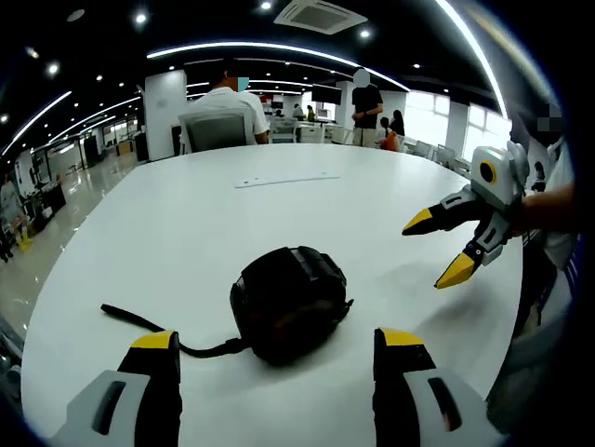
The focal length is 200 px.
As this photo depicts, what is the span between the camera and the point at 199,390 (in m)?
0.113

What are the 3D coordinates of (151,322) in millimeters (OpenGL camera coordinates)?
(-143, -91, -151)

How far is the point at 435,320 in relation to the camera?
6.39 inches

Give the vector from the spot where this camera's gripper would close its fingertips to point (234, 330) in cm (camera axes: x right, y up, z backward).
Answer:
(-5.5, -3.2, -5.1)

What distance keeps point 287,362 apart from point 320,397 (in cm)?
4.2

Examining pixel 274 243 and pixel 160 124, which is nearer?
pixel 274 243

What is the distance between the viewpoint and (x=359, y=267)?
0.237 m

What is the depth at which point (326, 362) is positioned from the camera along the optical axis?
0.465 feet

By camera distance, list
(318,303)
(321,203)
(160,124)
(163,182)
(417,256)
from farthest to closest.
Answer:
(160,124)
(163,182)
(321,203)
(417,256)
(318,303)

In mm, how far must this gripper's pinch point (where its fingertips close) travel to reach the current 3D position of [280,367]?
60

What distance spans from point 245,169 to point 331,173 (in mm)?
250

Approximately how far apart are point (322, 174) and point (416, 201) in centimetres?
26.8

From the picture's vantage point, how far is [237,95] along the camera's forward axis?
941 millimetres

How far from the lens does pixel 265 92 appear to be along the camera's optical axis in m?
5.537

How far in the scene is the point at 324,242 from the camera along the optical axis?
0.278 m

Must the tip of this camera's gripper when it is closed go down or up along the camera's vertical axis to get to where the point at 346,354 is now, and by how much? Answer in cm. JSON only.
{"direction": "down", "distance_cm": 4.9}

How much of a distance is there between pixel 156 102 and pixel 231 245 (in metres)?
5.741

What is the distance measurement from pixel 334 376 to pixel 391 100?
7.494 meters

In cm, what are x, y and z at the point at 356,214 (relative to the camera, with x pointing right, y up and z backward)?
(12.3, 3.6, -34.5)

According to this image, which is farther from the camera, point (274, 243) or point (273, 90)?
point (273, 90)

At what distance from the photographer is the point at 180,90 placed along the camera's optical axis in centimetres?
351.2

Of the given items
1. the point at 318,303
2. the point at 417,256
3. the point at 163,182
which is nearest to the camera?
the point at 318,303

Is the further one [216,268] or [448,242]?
[448,242]

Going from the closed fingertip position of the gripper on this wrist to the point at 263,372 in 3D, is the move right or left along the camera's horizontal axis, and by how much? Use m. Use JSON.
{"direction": "left", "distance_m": 0.025}

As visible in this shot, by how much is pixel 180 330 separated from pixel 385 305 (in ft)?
0.710

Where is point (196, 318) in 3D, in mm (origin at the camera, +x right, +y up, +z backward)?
(-95, -85, -172)

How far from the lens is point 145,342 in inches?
2.95
